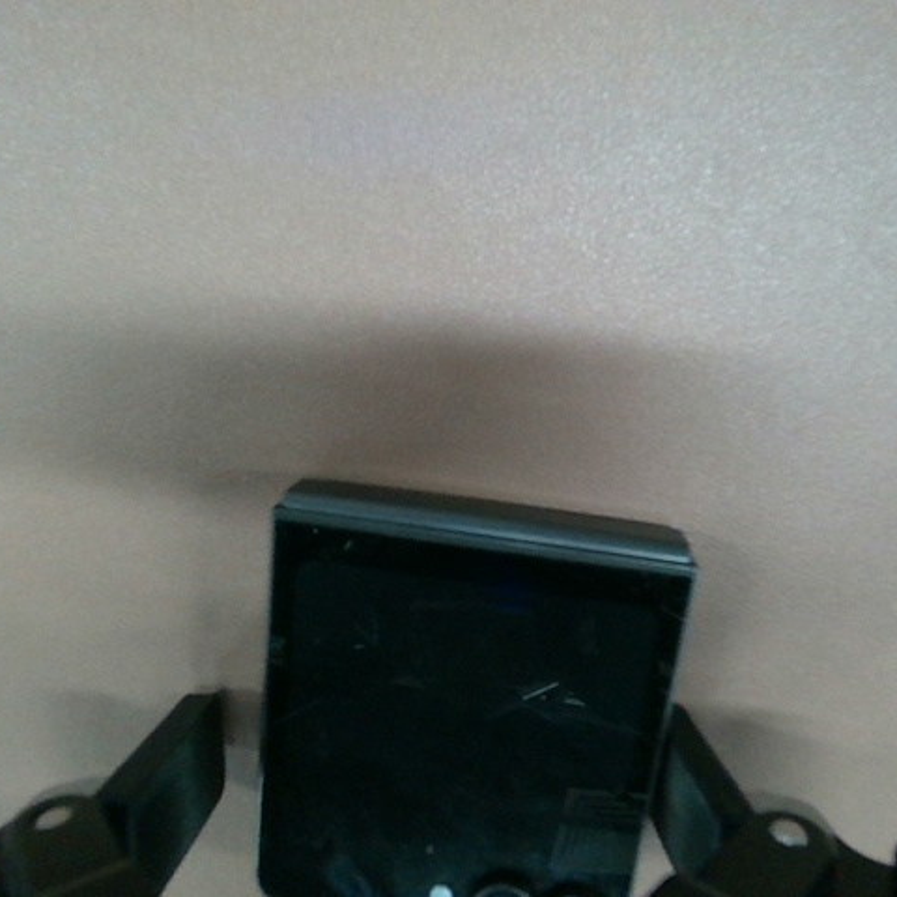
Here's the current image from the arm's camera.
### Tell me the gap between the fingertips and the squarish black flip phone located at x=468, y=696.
4.0 centimeters

